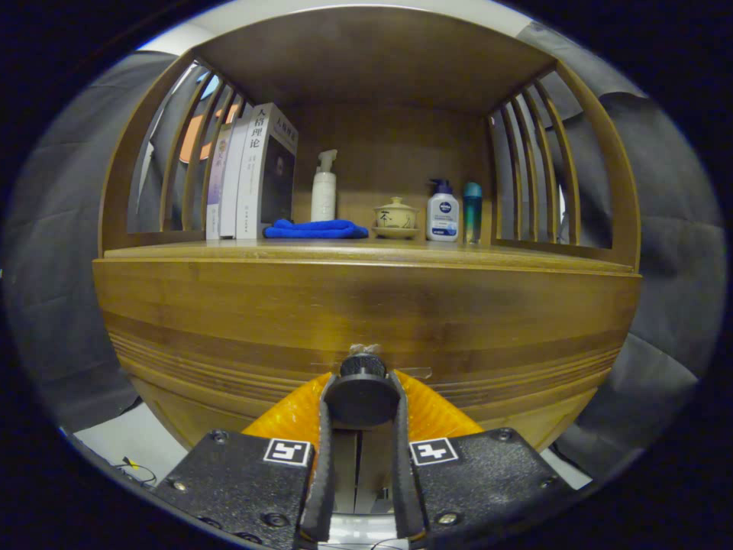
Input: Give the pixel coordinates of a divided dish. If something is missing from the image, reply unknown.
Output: unknown
Input: What is the distance between the camera and pixel (408, 386)? (Unit: centimeters) No need to be exact. Spell it out.
Output: Twelve centimetres
Input: Find a folded blue cloth and give the pixel. If something is missing from the image, reply unknown.
Output: (315, 229)
Input: Does the photo show a small lidded ceramic pot?
Output: Yes
Input: What's the camera depth reading for pixel (287, 428)? (Unit: centimeters) No need to be exact. Spell it out.
Output: Eight centimetres
Input: How much distance separates the camera from the teal bottle? (Unit: centimeters) No need to be exact. Spell it out. If something is missing from the image, reply unknown.
Output: Forty-five centimetres
